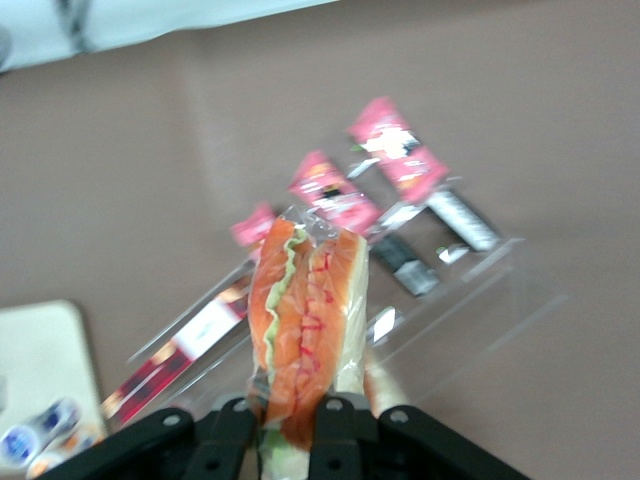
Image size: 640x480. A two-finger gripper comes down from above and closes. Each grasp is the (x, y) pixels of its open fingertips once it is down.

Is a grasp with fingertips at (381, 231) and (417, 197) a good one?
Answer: No

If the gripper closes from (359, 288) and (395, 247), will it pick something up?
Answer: No

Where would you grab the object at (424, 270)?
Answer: [[384, 277], [419, 242]]

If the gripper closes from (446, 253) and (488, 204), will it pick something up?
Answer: Yes

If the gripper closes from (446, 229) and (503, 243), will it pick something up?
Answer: No

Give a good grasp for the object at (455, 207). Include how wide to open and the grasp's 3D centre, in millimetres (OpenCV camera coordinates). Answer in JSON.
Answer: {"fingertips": [[436, 236], [475, 200]], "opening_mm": 55, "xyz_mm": [141, -24, 412]}

